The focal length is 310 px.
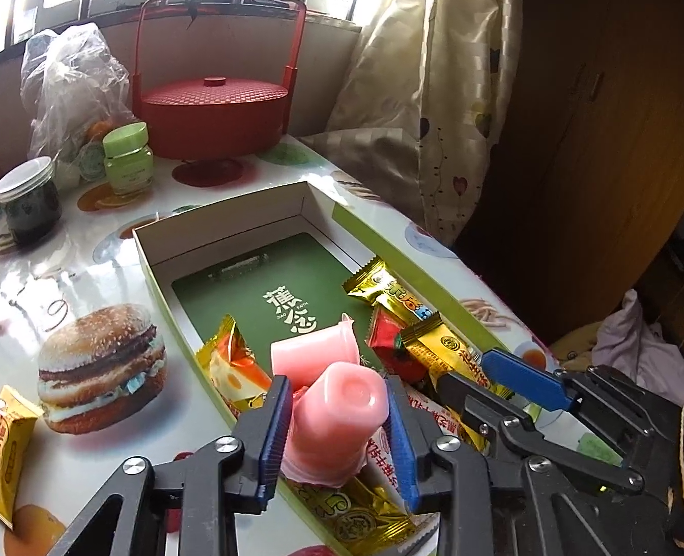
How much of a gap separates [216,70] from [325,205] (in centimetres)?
42.2

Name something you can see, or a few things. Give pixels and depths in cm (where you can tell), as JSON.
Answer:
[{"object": "pink jelly cup", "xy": [341, 417], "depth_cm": 9.0}, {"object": "green box", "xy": [387, 239]}, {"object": "curtain", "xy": [438, 91], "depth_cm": 52.3}, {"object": "plastic bag", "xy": [72, 81]}, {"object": "red lidded basket", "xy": [214, 111], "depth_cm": 30.2}]

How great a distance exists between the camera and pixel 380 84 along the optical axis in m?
0.605

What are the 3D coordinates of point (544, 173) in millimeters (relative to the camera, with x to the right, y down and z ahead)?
(560, -301, 703)

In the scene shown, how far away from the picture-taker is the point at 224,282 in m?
0.202

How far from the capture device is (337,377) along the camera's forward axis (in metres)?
0.099

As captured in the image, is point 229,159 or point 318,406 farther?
point 229,159

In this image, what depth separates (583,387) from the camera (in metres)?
0.117

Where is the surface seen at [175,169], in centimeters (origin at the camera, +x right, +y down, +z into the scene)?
(-19.0, -13.0, 31.0)

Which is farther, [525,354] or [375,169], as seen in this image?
[375,169]

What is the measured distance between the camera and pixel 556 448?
0.080m

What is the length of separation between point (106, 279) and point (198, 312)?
0.085 metres

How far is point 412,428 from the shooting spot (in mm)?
81

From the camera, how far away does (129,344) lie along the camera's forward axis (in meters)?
0.153

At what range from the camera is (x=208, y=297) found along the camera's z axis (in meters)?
0.190

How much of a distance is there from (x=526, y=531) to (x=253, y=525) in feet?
0.385

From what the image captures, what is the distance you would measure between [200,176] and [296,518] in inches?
12.75

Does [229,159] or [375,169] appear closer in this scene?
[229,159]
